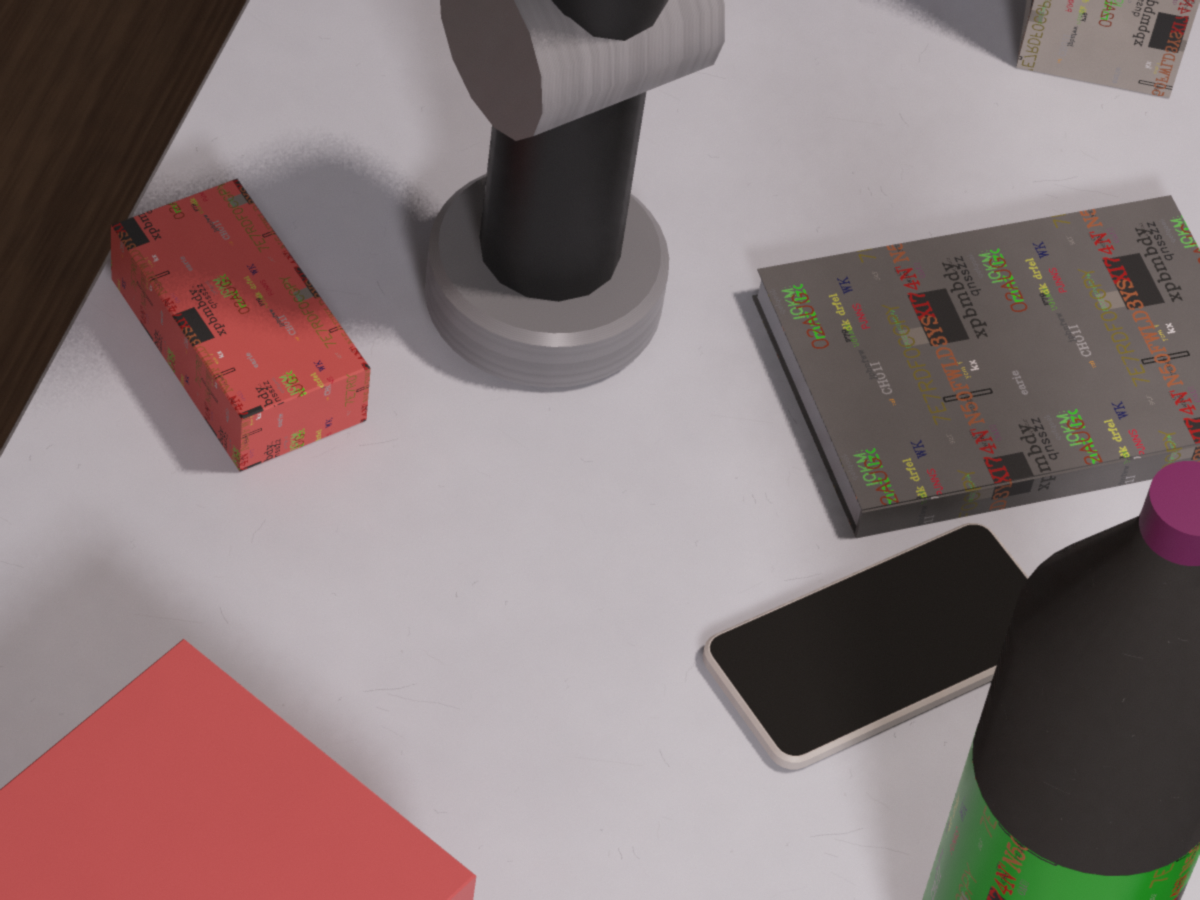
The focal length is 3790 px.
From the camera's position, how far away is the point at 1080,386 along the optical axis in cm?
160.5

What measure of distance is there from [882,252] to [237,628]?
0.34 m

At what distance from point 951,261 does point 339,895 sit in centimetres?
45.9

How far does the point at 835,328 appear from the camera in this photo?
1612mm

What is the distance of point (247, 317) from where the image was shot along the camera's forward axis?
5.122 ft

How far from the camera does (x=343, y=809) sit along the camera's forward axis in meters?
1.36

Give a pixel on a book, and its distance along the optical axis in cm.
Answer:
(995, 362), 160.9 cm

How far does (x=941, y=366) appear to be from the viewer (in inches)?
63.17

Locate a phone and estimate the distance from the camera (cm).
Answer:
(870, 646), 152.4 cm

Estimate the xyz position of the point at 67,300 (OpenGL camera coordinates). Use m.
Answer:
(-0.392, 0.110, -2.788)

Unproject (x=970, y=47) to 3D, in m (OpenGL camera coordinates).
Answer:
(0.171, 0.186, -1.749)

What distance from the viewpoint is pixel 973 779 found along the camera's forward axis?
4.315 ft

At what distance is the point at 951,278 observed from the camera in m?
1.64

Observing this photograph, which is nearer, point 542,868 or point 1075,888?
point 1075,888

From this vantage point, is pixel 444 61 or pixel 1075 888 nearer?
pixel 1075 888

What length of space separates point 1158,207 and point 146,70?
1.41 m

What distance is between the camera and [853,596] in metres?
1.54

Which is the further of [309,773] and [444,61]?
[444,61]

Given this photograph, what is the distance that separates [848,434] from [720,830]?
0.19 metres
